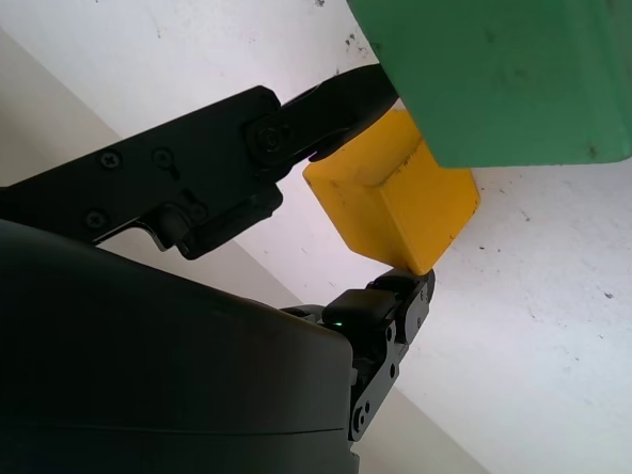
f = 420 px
From where the camera stands, is point <302, 209> or point <424, 45> closer? -> point <424, 45>
At what distance from the camera does the green block at <515, 65> appear (cm)? -> 7.5
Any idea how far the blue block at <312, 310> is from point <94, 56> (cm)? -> Blue block not visible.
Give the depth of point <188, 123> relative to the camera. Measure in cm. -> 8.2
Point to the yellow block, then give the depth in cm. -> <396, 200>, 15.0 centimeters
